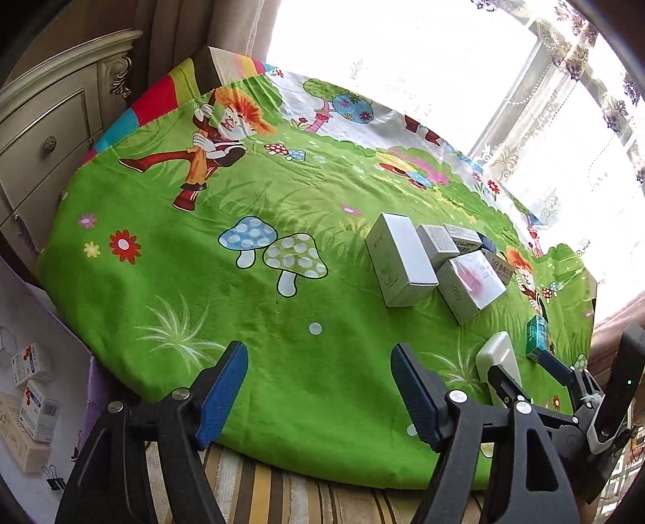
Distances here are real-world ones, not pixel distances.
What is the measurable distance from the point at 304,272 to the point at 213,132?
0.255 meters

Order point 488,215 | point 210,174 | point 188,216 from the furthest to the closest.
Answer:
1. point 488,215
2. point 210,174
3. point 188,216

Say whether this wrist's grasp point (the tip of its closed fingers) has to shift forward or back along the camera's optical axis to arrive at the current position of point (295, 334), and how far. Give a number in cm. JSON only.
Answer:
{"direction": "forward", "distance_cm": 5.3}

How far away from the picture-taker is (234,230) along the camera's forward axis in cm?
22.1

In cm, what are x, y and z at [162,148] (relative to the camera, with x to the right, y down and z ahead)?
(-18.8, -15.7, 22.7)

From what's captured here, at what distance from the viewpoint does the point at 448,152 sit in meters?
0.477

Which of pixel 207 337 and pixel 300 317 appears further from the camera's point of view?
pixel 300 317

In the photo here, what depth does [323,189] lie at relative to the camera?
0.294 meters

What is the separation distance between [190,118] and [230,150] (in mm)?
80

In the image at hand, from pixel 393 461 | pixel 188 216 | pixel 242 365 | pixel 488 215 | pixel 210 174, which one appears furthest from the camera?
pixel 488 215

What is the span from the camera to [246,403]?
5.63 inches

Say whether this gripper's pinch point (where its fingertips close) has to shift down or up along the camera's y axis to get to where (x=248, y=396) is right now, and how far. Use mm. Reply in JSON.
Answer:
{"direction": "down", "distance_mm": 43}

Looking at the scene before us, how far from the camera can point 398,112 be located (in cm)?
46.1

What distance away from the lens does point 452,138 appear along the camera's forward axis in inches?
20.06

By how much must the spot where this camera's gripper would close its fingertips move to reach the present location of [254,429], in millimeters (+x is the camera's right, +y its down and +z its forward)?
(-39, 60, 1)

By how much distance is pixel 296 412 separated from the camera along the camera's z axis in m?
0.151

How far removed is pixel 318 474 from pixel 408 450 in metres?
0.074

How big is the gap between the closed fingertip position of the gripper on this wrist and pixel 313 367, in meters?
0.052

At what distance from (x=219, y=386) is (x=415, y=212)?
0.341 m

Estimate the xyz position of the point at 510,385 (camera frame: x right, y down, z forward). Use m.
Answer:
(0.153, 0.085, 0.139)

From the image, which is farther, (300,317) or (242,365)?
(300,317)

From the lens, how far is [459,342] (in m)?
0.226

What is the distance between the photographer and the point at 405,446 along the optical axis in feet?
0.503

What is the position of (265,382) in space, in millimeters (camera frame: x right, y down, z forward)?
(-36, 71, 157)

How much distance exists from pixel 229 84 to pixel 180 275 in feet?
1.053

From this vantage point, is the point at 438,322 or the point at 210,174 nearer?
the point at 438,322

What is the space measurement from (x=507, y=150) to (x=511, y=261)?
0.307 metres
